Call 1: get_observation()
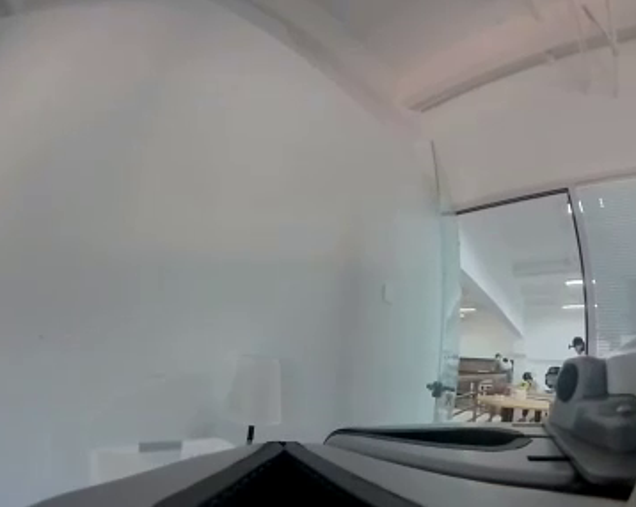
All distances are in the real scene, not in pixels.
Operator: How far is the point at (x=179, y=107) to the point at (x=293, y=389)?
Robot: Roughly 1.010 m.
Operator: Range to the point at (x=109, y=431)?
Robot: Roughly 0.428 m.
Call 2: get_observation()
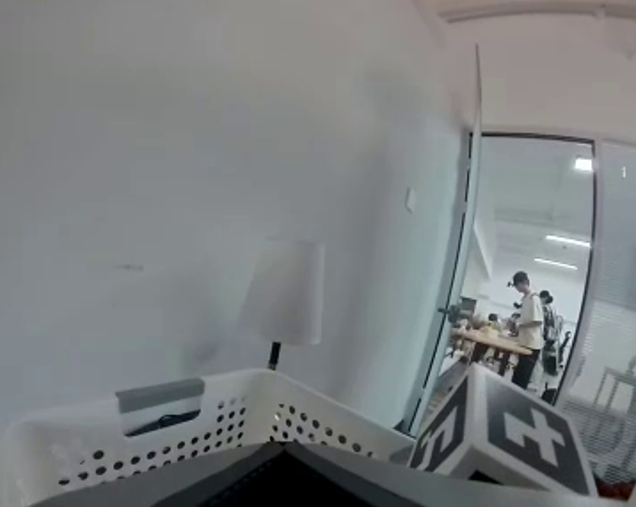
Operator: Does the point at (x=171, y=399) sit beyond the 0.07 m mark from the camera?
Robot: Yes.
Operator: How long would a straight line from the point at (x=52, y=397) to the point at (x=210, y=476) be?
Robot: Roughly 0.428 m.
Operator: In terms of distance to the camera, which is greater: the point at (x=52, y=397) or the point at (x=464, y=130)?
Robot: The point at (x=464, y=130).
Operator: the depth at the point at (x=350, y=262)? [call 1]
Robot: Roughly 1.169 m.
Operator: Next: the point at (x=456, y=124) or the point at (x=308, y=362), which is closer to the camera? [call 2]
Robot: The point at (x=308, y=362).
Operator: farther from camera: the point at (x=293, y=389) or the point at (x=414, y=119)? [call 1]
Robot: The point at (x=414, y=119).
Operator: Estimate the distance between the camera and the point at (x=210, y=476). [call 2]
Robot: Roughly 0.059 m.
